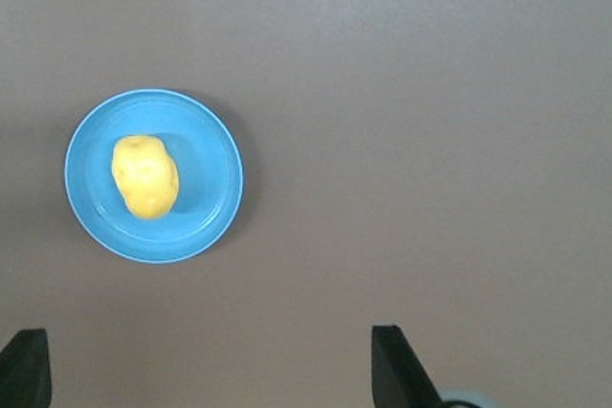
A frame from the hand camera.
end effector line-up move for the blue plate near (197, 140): left by 3.9 cm, up by 0.4 cm
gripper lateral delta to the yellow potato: left by 9.0 cm
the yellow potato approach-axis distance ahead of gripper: 40.1 cm
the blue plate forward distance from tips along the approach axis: 44.4 cm
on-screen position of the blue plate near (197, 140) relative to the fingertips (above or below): above
